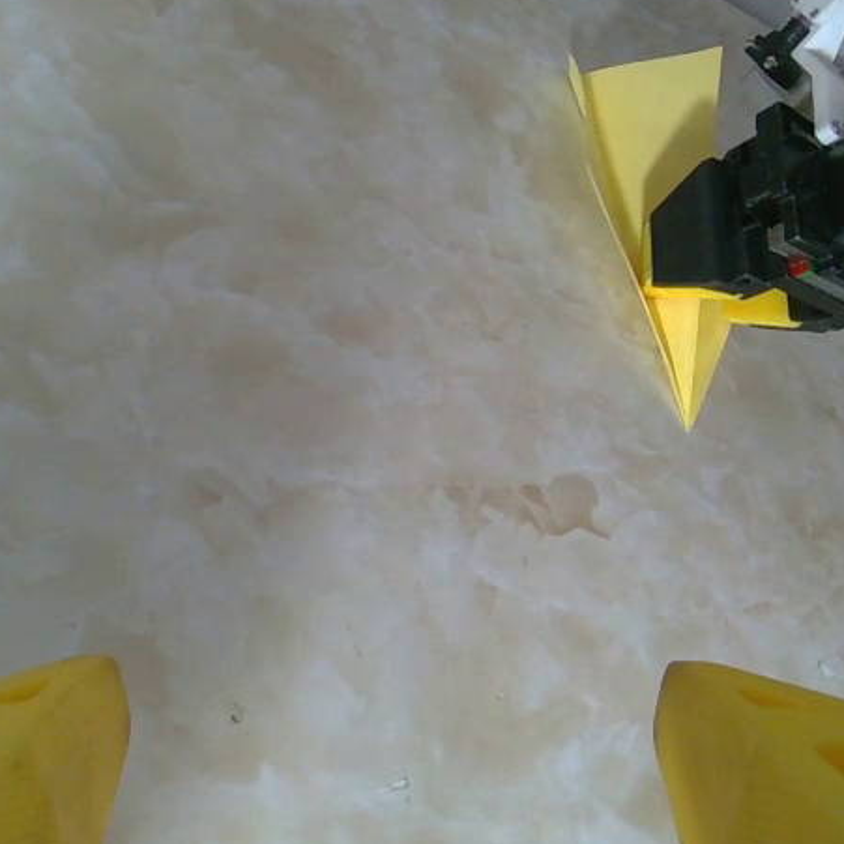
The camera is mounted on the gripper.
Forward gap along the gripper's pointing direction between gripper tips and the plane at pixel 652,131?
13.3 in
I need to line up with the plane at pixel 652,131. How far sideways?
right by 5.3 in
